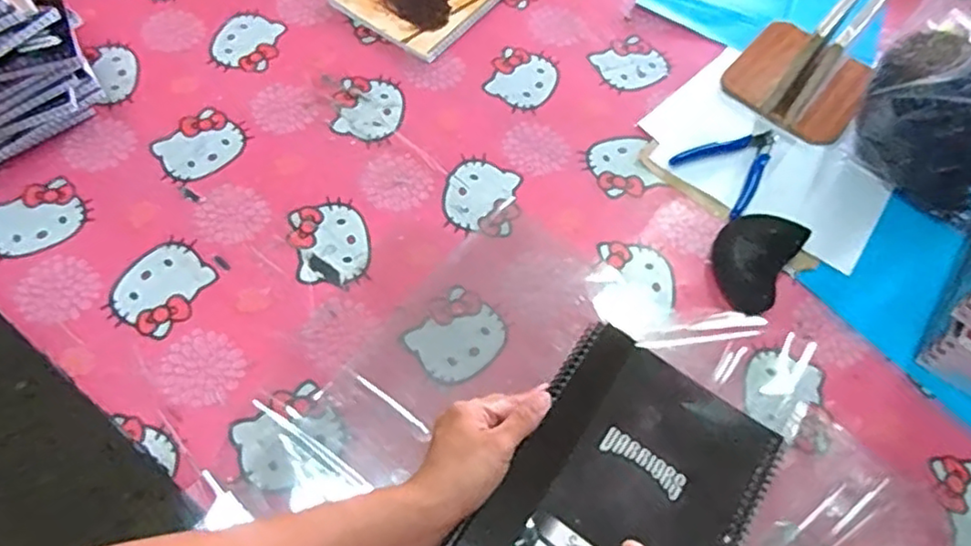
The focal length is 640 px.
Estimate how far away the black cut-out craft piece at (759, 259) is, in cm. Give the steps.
Endpoints: (783, 218), (734, 310)
Real size: about 9.6 cm
Size in the image = sqrt((783 - 734)^2 + (310 - 218)^2) = 104 px
Distance = focal length * real size / size in the image = 640 * 9.6 / 104 = 59.1 cm
